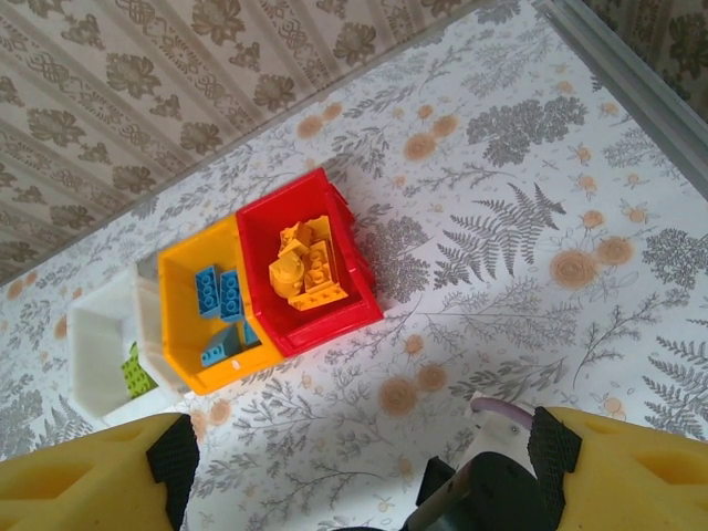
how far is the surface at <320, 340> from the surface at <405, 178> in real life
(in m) Somewhere around 0.225 metres.
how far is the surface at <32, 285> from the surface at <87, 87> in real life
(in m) Somewhere around 0.391 metres.
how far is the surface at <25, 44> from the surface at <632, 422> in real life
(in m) Somewhere around 0.755 metres.
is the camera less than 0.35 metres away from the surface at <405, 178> No.
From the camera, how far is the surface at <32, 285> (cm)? I'd estimate 75.2 centimetres.
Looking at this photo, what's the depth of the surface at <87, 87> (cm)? The surface at <87, 87> sits about 57.0 centimetres away.
